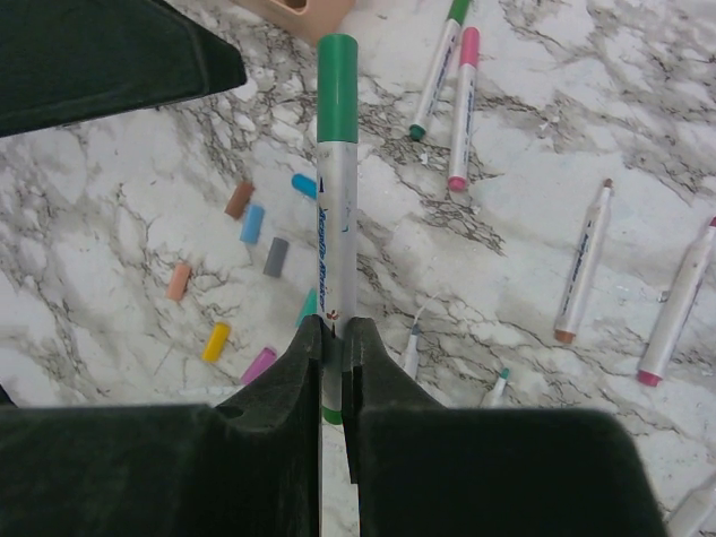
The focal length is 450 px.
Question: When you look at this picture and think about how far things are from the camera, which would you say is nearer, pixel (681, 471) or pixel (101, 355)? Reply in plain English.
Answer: Pixel (681, 471) is the nearer one.

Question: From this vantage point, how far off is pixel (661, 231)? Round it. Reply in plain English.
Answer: About 29cm.

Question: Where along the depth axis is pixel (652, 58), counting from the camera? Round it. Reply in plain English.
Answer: It's about 30cm away.

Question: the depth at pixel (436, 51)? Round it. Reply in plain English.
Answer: Its depth is about 34cm.

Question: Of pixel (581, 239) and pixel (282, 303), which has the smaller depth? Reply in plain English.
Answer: Pixel (581, 239) is closer.

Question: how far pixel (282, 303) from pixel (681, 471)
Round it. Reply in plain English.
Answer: It comes to 29cm.

